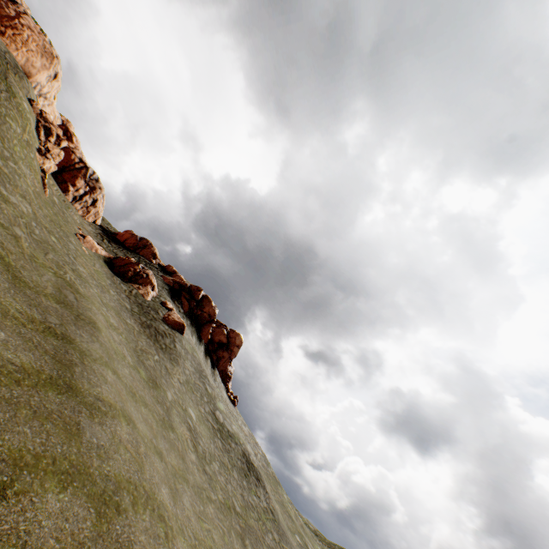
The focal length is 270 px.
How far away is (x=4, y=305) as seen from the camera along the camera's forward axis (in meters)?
9.45

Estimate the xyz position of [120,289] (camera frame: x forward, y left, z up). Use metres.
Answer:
(26.72, 14.99, -1.46)

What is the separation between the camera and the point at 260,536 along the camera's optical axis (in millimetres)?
18594

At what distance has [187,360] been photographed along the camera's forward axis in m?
27.5

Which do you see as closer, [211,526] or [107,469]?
[107,469]

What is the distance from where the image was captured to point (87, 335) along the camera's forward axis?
42.7ft

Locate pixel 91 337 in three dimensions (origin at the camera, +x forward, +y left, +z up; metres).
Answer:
(13.16, 8.78, -3.02)

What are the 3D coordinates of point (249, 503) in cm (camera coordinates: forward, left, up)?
(2050, 189, -1714)

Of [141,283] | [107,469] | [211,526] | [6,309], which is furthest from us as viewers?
[141,283]

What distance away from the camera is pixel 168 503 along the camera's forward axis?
10.0 metres

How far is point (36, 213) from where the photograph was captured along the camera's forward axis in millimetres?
18906

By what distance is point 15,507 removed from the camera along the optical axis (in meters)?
5.11

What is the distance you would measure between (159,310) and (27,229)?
51.3 feet

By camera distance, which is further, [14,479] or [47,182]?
[47,182]

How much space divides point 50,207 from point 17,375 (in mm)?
22179

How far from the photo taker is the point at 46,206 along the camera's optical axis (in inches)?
902

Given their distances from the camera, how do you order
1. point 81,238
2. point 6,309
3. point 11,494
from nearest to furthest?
point 11,494, point 6,309, point 81,238

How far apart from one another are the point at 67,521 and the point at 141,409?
832cm

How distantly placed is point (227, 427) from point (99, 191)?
34.8 meters

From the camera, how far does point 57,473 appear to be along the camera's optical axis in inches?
248

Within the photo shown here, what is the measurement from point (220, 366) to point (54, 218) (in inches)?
1334

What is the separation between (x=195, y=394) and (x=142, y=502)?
17508 mm
